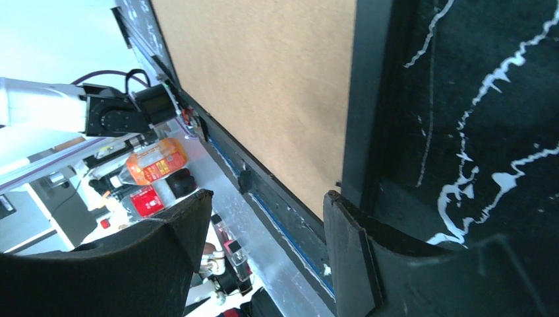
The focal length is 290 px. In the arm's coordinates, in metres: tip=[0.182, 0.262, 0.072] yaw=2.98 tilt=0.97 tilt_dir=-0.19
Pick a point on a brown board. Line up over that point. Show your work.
Brown board: pixel (261, 52)
Where the gripper would land: (334, 156)
Offset right in the picture ≈ -0.072 m
Offset up in the picture ≈ 0.033 m
Picture right, in the arm's axes = (cos(yaw), sin(yaw)) = (cos(2.98), sin(2.98)) = (-0.987, 0.161)
Picture up, in the arm's axes = (-sin(yaw), cos(yaw)) = (-0.161, -0.987)
Move = offset right × picture right + offset up × picture up = -0.072 × (-0.987, 0.161) + 0.033 × (-0.161, -0.987) = (0.066, -0.044) m
Goal = tip + move = (0.182, 0.262) + (0.066, -0.044) = (0.248, 0.218) m
Distance to move = √(0.066² + (-0.044)²) = 0.079 m
Lined up already (within 0.02 m)? 0.079 ≥ 0.02, so no
